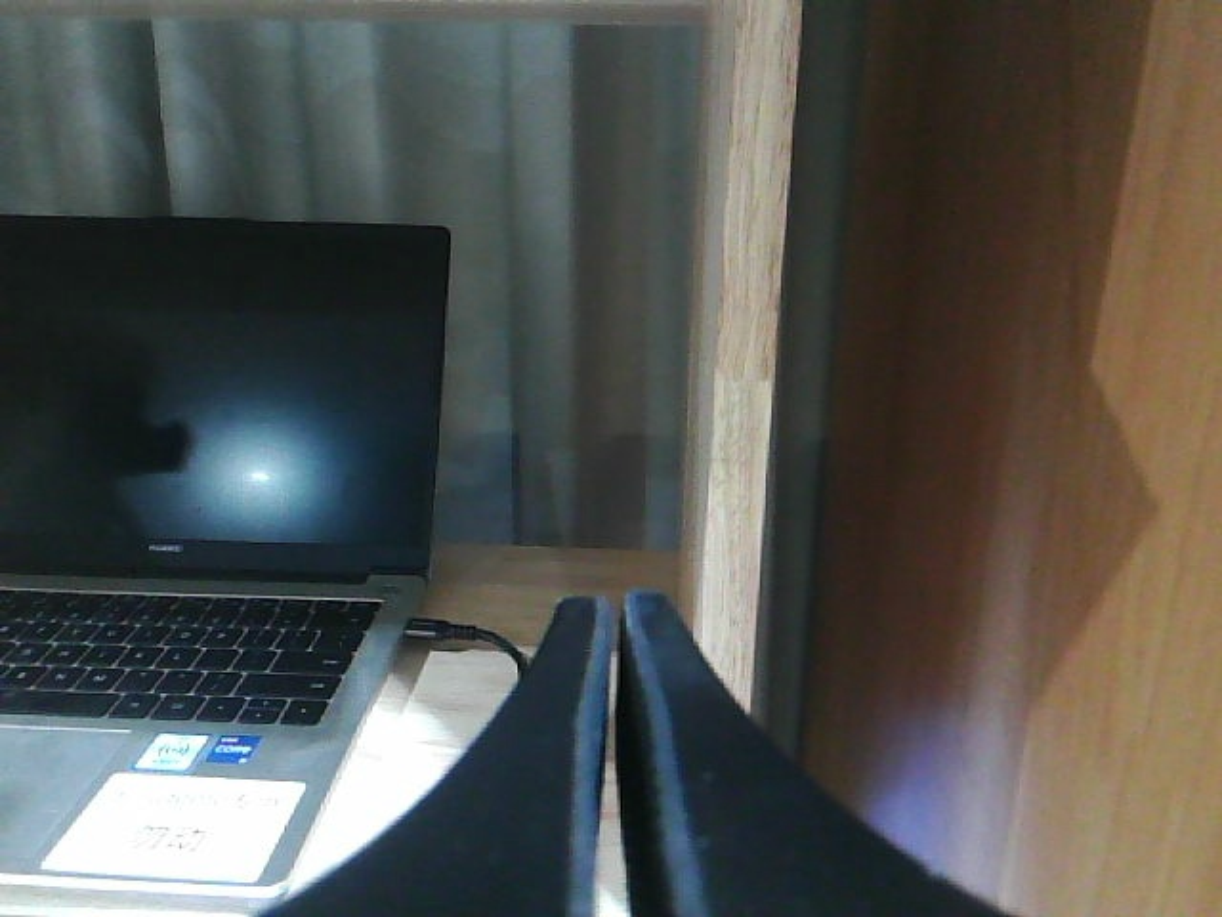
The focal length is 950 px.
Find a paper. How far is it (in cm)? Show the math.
Position in the image: (197, 830)
Endpoints: (75, 821), (281, 833)
Apparent size = √((281 − 75)² + (833 − 821)²) = 206 px
Real size ≈ 7.9 cm
Distance = focal length × real size / apparent size = 950 × 7.9 / 206 = 36.4 cm
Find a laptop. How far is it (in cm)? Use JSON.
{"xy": [222, 383], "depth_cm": 57.6}
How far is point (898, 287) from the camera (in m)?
0.59
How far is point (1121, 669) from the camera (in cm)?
33.9
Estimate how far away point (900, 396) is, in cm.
57.8
